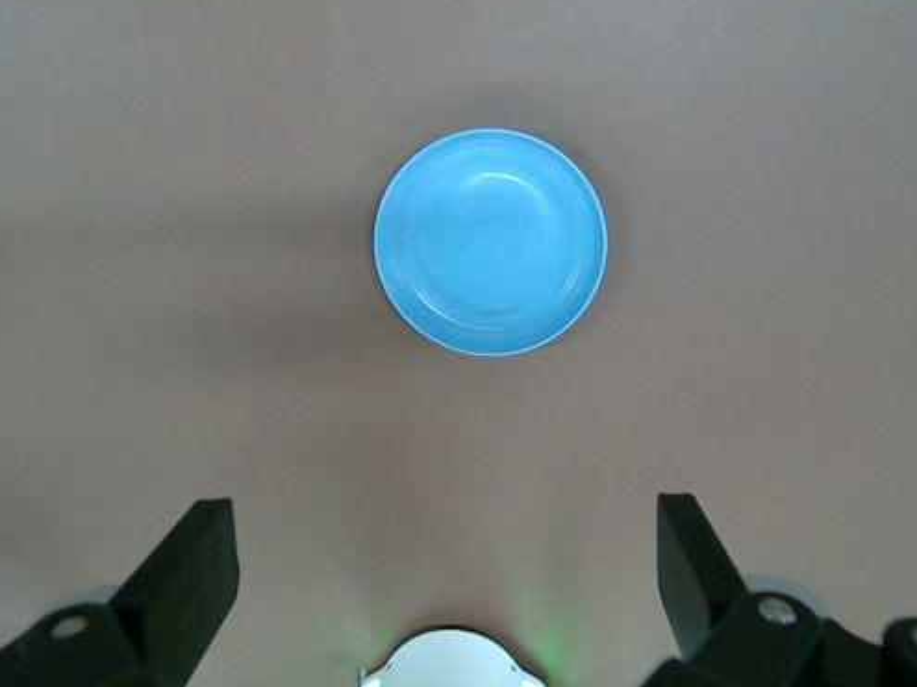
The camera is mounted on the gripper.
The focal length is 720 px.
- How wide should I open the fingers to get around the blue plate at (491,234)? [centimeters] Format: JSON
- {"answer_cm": 19.7}
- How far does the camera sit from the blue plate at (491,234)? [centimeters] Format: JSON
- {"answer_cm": 62.7}
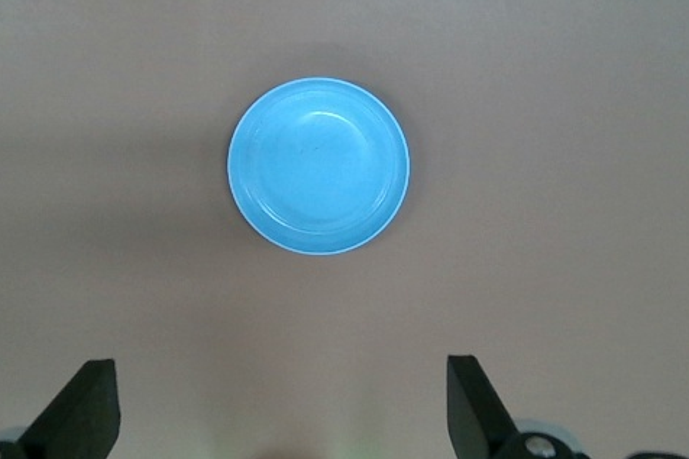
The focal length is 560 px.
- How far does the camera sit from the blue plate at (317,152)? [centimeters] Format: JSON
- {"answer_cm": 62.8}
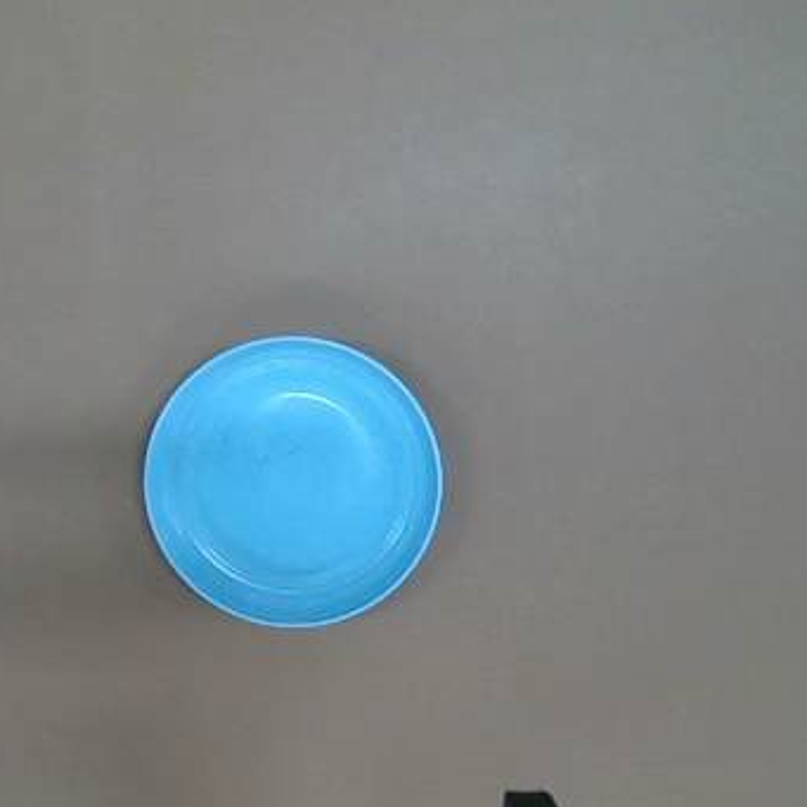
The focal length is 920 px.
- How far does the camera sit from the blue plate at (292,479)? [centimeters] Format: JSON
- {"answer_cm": 62.7}
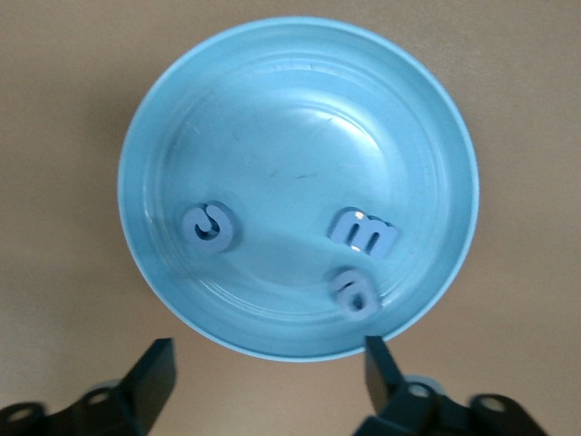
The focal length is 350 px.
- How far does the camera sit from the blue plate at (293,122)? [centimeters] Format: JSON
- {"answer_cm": 19.7}
